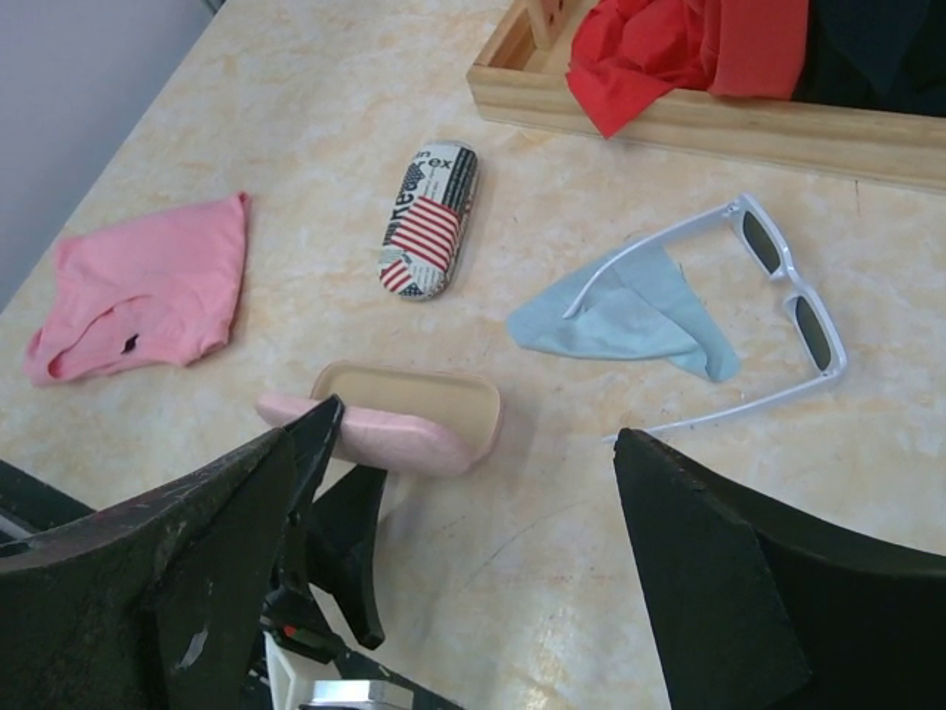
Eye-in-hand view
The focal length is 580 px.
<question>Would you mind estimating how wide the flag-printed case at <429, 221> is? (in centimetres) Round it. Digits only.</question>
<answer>6</answer>
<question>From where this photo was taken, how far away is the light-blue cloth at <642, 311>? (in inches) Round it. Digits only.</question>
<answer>17</answer>
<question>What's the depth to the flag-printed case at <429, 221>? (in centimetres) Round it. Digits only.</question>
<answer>49</answer>
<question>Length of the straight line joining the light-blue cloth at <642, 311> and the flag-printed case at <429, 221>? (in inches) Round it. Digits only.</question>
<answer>7</answer>
